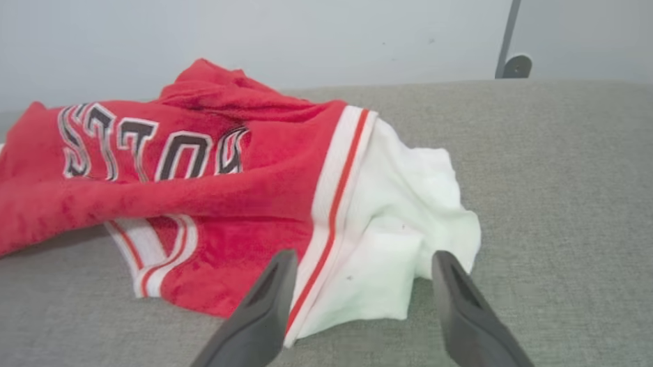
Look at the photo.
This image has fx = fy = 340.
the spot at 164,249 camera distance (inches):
8.5
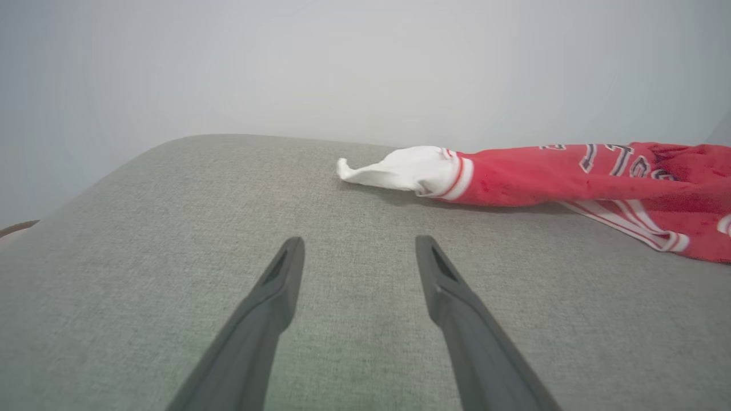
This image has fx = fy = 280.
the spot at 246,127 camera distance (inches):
20.2
